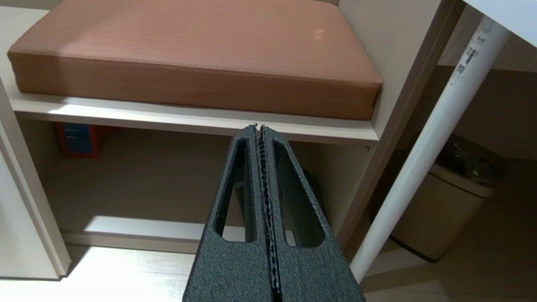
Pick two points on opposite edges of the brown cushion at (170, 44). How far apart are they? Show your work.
Real size ≈ 67.6 cm
Opposite edges: (24, 33), (370, 61)
Size in the image = √((370 − 24)² + (61 − 33)²) = 347 px
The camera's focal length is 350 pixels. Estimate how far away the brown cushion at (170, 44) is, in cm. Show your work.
Depth = focal length × real size ÷ size in the image = 350 × 67.6 ÷ 347 = 68.2 cm
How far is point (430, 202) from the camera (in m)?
0.863
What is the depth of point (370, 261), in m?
0.753
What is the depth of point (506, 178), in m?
1.207
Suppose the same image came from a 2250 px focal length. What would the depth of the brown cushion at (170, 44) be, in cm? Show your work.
Depth = focal length × real size ÷ size in the image = 2250 × 67.6 ÷ 347 = 438.3 cm
